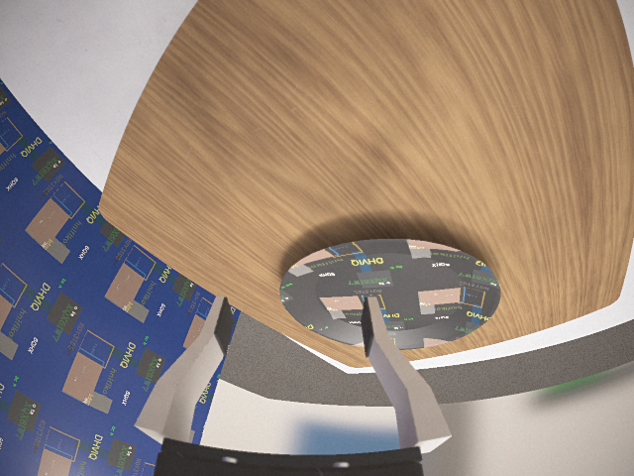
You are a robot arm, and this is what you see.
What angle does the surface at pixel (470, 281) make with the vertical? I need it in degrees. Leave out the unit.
68

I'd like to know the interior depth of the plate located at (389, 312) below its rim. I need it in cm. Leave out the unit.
1.1

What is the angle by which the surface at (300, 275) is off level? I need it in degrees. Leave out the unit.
24

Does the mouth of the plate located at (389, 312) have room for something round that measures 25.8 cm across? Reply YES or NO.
NO

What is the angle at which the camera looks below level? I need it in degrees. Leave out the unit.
40

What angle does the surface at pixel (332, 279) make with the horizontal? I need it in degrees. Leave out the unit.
0

